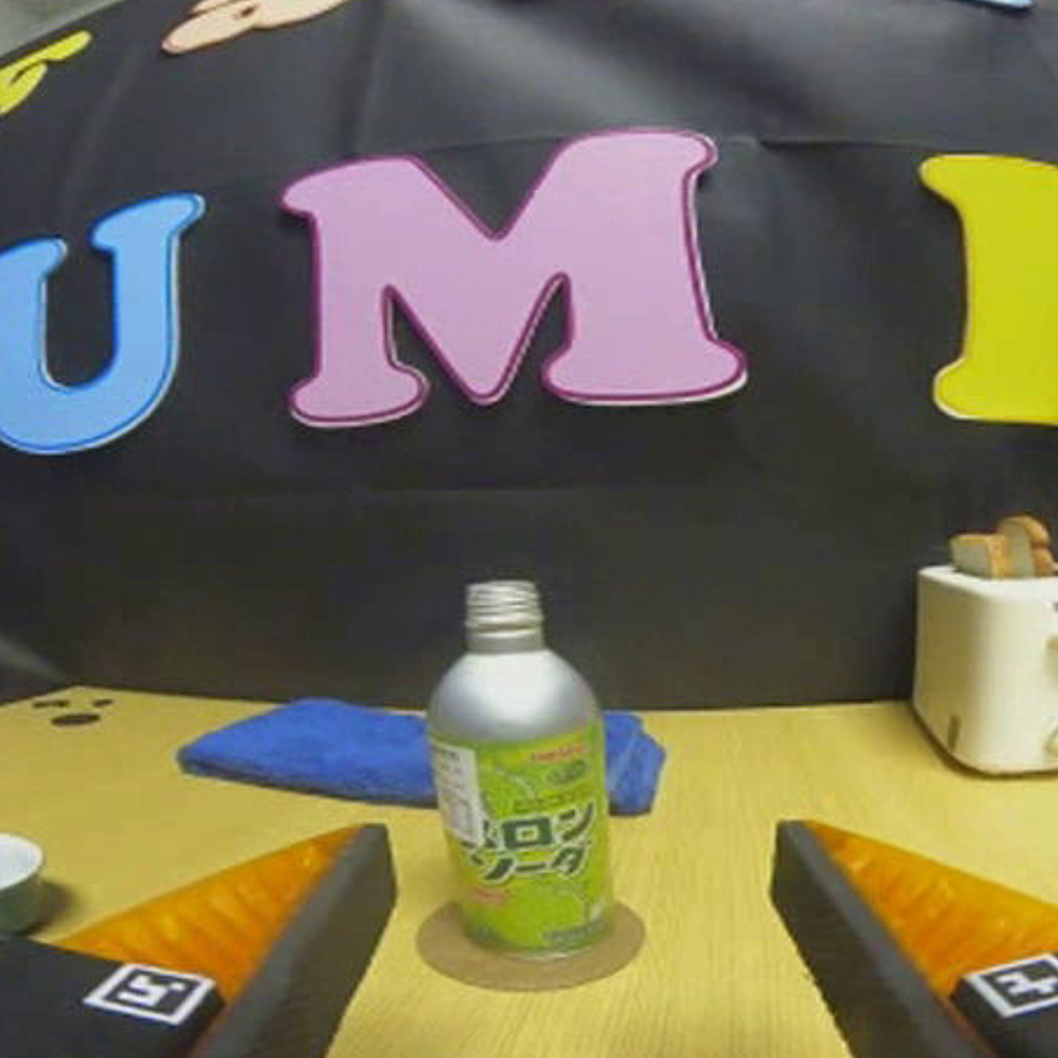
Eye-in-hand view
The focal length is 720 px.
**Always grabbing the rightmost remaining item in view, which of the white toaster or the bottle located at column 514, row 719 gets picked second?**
The bottle

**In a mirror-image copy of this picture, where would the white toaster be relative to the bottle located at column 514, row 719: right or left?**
Left

